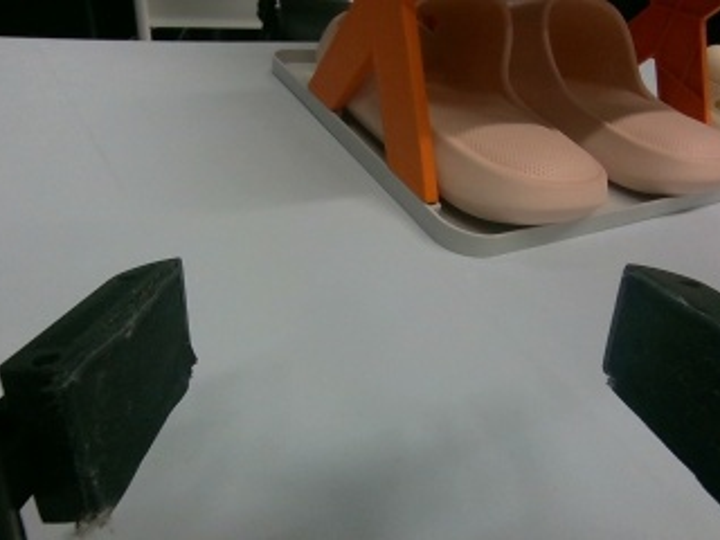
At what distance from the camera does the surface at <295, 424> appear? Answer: Around 15 centimetres.
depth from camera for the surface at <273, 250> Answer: Around 21 centimetres.
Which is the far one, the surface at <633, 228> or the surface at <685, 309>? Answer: The surface at <633, 228>.
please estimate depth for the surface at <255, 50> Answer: Around 40 centimetres.
